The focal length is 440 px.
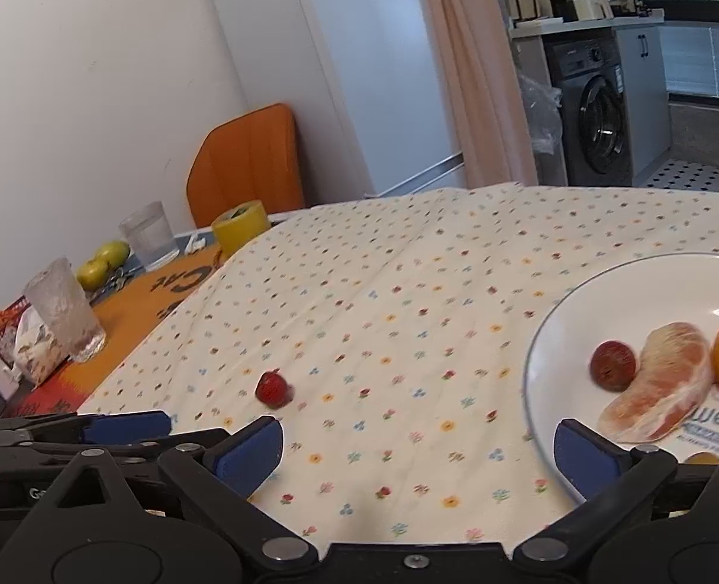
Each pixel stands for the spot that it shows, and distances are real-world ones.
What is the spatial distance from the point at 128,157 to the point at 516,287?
126.9 centimetres

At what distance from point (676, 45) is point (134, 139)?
274.6cm

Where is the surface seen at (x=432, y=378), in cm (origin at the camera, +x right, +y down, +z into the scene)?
(4.5, 5.5, 27.1)

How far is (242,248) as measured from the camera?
554 millimetres

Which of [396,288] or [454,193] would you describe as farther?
[454,193]

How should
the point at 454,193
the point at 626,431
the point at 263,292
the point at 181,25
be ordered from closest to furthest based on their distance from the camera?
the point at 626,431 → the point at 263,292 → the point at 454,193 → the point at 181,25

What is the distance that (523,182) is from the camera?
126.6cm

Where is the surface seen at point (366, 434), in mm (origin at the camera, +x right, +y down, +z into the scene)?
(3, 84, 251)

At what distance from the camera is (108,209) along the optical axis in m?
1.178

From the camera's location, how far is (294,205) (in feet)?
3.668

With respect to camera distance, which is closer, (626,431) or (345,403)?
(626,431)

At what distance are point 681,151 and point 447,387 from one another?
2703 millimetres

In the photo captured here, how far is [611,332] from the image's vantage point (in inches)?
8.76

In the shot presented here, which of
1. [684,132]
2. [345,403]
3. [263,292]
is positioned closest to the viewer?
[345,403]

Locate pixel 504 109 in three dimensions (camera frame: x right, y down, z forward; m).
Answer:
(0.404, -0.535, 1.152)

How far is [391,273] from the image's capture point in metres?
0.390

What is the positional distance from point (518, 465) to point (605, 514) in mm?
149

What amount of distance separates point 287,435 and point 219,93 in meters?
1.322

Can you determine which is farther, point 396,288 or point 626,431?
point 396,288

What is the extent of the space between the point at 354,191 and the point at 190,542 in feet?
3.621

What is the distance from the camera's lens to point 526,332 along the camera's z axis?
0.271 metres

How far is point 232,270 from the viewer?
1.635ft

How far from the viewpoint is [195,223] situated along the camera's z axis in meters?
1.333
